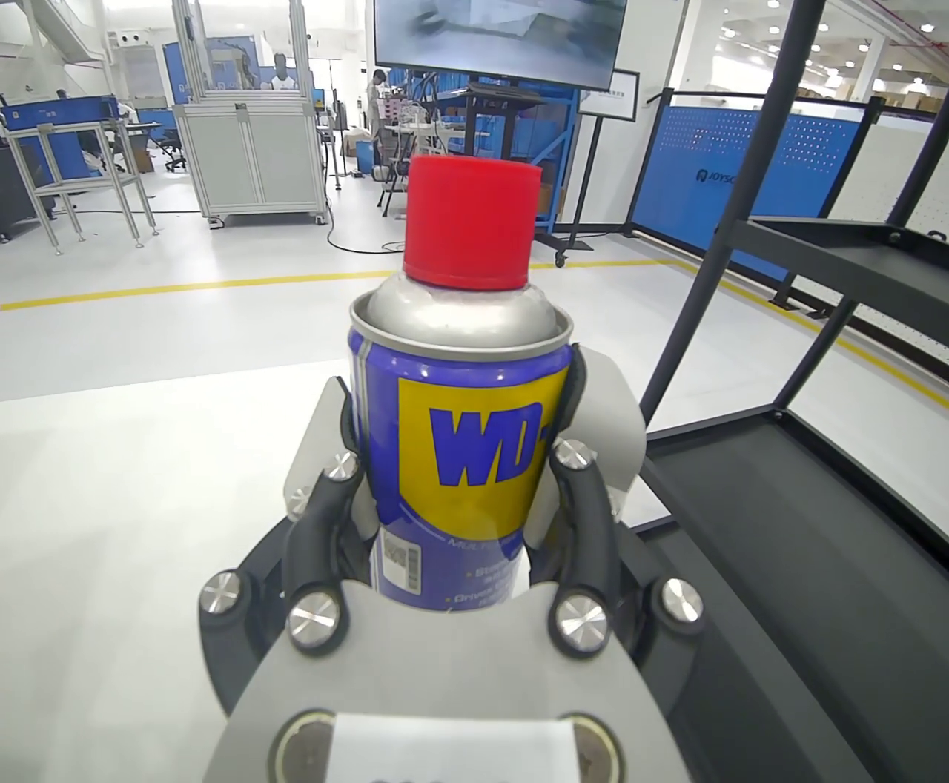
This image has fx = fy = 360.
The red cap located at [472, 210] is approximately 0.030 metres in width.
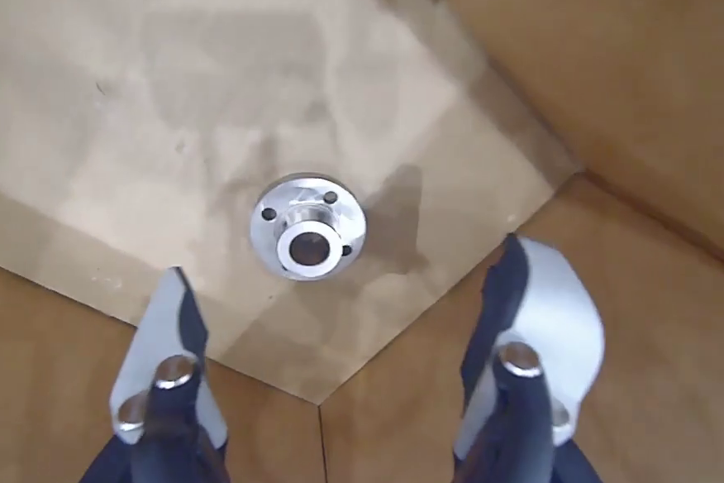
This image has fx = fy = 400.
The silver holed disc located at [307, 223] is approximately 0.056 metres in width.
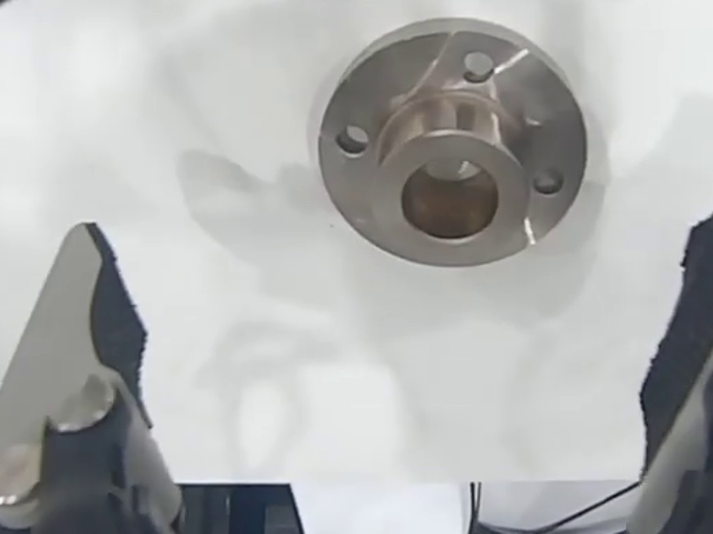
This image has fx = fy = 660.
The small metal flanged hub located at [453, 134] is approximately 0.055 metres in width.
